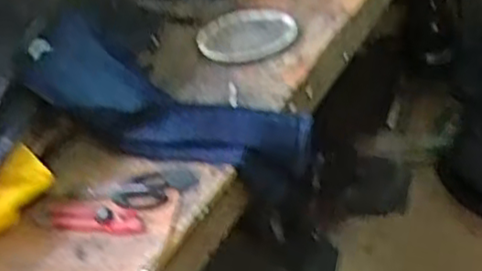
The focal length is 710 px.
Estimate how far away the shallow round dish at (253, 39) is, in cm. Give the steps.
Edge pixels: (196, 44), (298, 26)
True span: about 19.4 cm
Span in pixels = sqrt((298 - 196)^2 + (44 - 26)^2) = 104 px
Distance from the camera = focal length * true span / span in pixels = 710 * 19.4 / 104 = 132.4 cm
